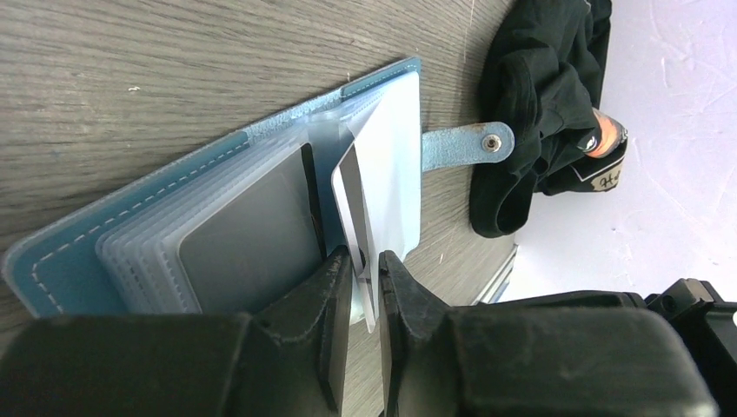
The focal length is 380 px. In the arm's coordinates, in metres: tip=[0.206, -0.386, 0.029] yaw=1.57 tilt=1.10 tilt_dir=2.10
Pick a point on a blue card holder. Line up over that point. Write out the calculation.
Blue card holder: pixel (55, 273)
Where the gripper would land: (331, 246)
Offset right in the image ≈ -0.091 m
Offset up in the image ≈ 0.039 m (as if seen from straight overhead; perspective puts the point's pixel below the landing spot)
Image right, in the arm's axes = (cos(yaw), sin(yaw)) = (cos(1.57), sin(1.57)) = (0.001, 1.000)
Image up, in the arm's axes = (-sin(yaw), cos(yaw)) = (-1.000, 0.001)
Move = offset right * image right + offset up * image up = -0.091 * (0.001, 1.000) + 0.039 * (-1.000, 0.001) = (-0.039, -0.091) m
New position = tip + move = (0.206, -0.386) + (-0.039, -0.091) = (0.167, -0.477) m
Distance to move = sqrt((-0.039)^2 + (-0.091)^2) = 0.099 m
Lined up before the move (within 0.02 m)? 0.099 >= 0.02, so no
